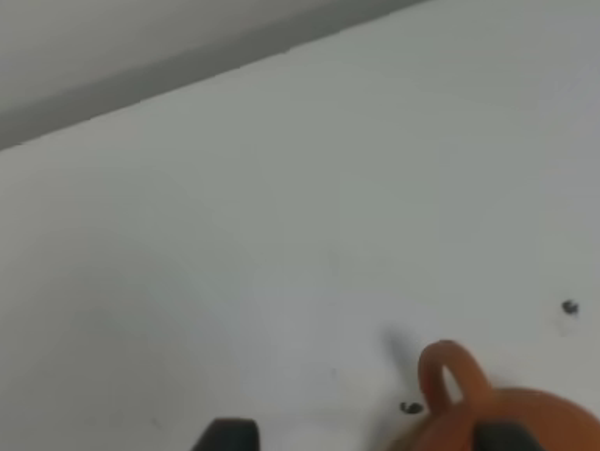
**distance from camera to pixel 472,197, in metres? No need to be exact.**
about 0.46 metres

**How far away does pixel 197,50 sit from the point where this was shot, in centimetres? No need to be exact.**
about 58 centimetres

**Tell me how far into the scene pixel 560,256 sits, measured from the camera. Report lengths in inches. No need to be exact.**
about 18 inches

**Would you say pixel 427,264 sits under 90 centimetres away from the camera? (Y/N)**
Y

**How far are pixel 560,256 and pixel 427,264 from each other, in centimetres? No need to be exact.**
about 7 centimetres

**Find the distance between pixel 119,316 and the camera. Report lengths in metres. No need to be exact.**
about 0.41 metres

